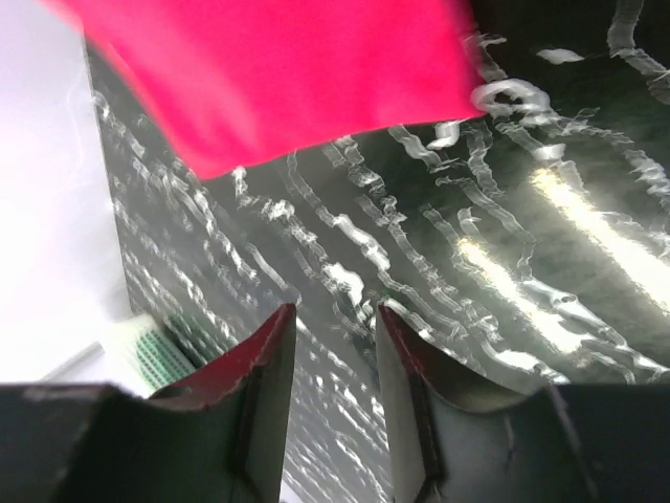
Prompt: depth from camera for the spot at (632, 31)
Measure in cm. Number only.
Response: 13.9

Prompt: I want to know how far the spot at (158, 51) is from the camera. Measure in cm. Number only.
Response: 20.7

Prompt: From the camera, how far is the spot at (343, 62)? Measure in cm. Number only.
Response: 18.5

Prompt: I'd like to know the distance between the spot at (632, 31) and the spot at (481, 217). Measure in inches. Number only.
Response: 4.0

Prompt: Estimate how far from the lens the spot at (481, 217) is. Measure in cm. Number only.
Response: 22.1

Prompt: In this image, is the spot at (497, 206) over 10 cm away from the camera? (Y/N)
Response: Y

